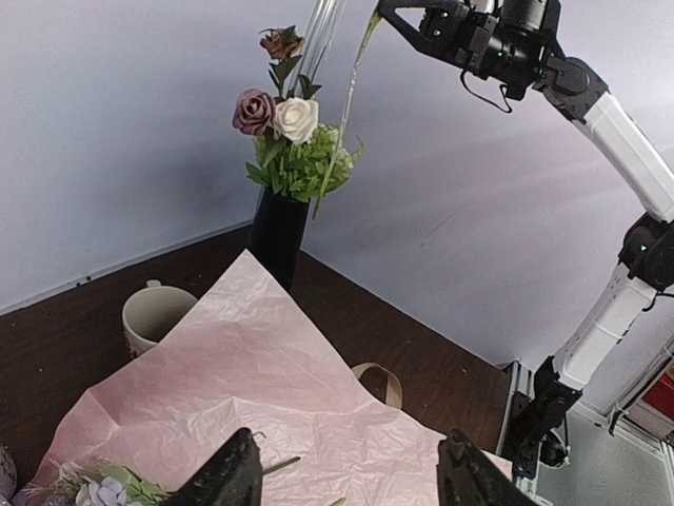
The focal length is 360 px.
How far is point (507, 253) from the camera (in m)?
0.670
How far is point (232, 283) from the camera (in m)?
0.351
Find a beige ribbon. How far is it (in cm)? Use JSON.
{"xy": [394, 389], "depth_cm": 54.2}
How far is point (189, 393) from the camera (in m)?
0.365
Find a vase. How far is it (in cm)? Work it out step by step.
Location: (279, 224)
Opposite edges: (251, 232), (301, 245)
Size in pixels = sqrt((301 - 251)^2 + (245 - 232)^2) = 52 px
Physical size ≈ 8.2 cm
Depth = focal length * physical size / size in pixels = 360 * 8.2 / 52 = 56.8 cm
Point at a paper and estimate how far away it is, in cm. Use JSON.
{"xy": [246, 363], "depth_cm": 37.9}
